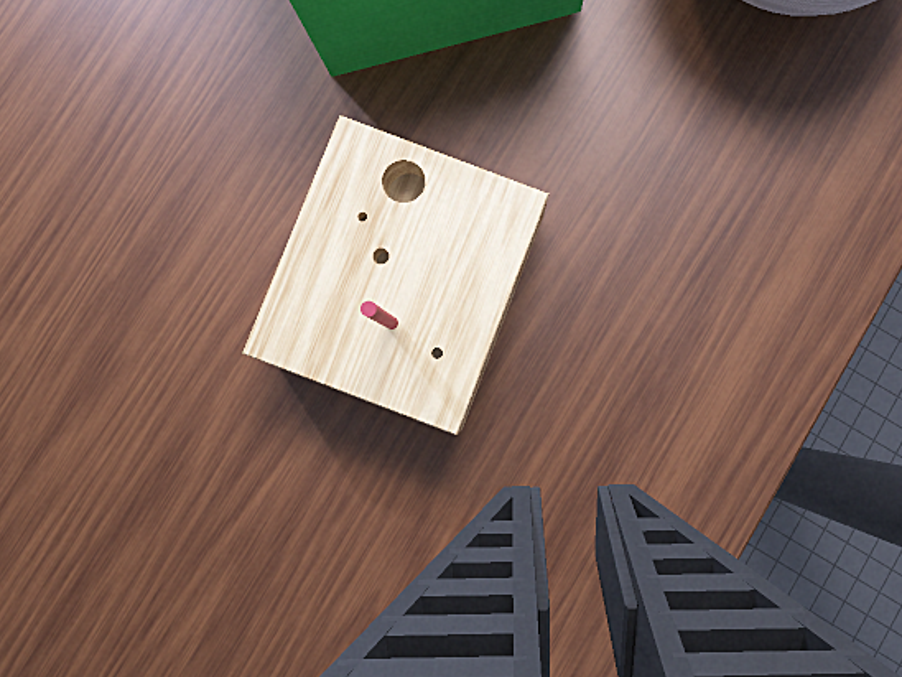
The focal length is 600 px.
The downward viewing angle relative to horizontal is 83°.
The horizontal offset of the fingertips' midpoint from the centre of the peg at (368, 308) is 3.1 inches.
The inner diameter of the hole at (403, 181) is 0.7 inches.
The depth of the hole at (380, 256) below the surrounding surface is 0.4 inches.
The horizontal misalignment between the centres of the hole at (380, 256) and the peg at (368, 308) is 1.1 inches.
